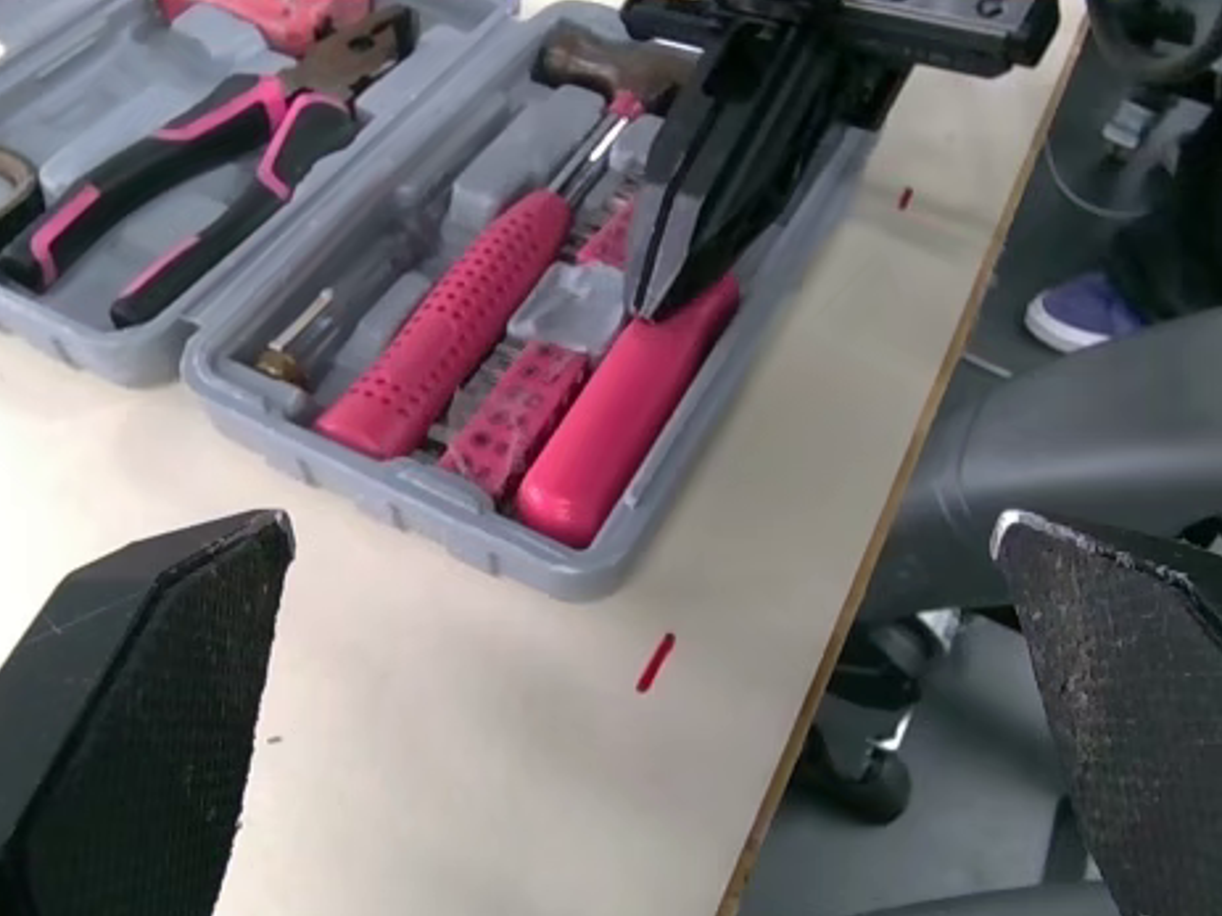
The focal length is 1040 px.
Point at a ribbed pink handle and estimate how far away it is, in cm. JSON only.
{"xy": [386, 413], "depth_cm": 23.7}
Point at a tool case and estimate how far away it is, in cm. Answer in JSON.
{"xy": [463, 135], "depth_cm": 30.4}
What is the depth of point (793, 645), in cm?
22.3
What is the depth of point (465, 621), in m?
0.221
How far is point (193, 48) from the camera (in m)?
0.328
